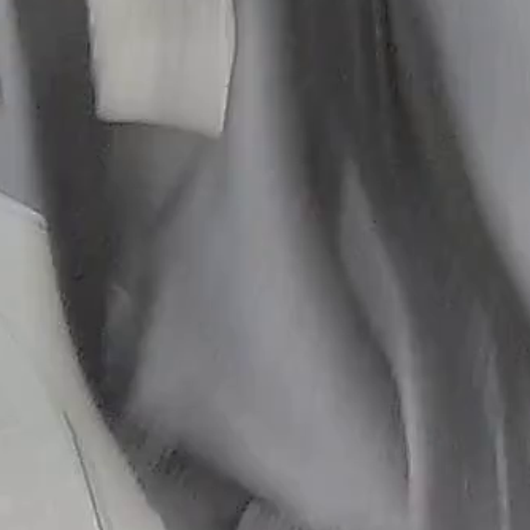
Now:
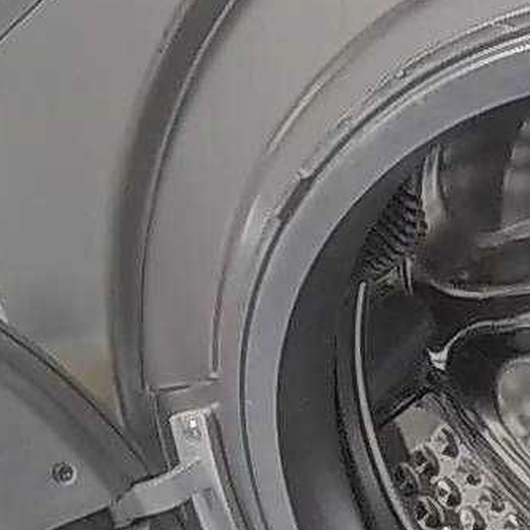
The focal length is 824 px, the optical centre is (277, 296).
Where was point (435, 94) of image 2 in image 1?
out of view
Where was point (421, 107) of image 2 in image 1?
out of view
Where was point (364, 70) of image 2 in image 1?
out of view
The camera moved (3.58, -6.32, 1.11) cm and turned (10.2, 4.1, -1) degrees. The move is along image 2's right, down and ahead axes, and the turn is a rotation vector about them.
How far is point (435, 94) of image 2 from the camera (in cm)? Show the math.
In image 1: out of view, so can't triangulate
Depth ≈ 23.6 cm
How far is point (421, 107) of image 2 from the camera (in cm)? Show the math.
In image 1: out of view, so can't triangulate
Depth ≈ 24.0 cm
